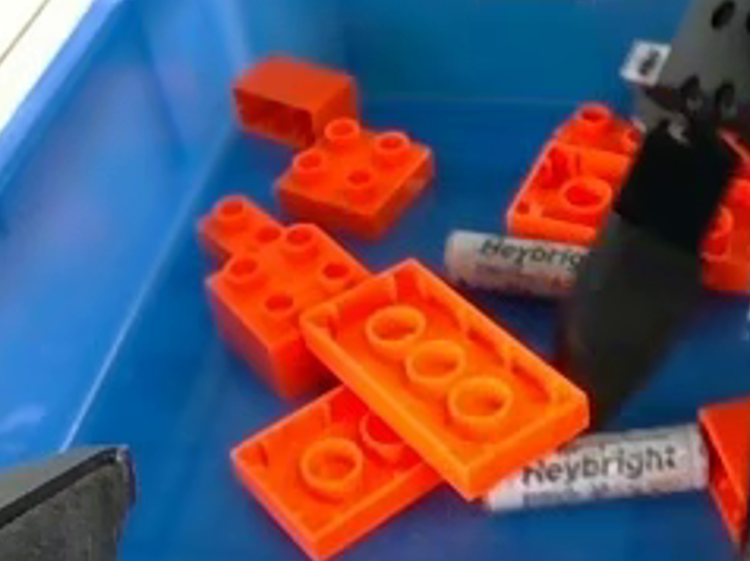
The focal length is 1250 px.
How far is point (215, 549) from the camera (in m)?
0.245
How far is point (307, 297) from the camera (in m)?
0.271
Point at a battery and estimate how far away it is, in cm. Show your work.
Pixel: (650, 461)
Opposite edges: (509, 477), (706, 456)
Span in the image = sqrt((706 - 509)^2 + (477 - 456)^2) = 198 px
True span: about 3.8 cm
Distance = focal length * true span / span in the image = 1250 * 3.8 / 198 = 24.0 cm
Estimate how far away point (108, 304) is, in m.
0.282
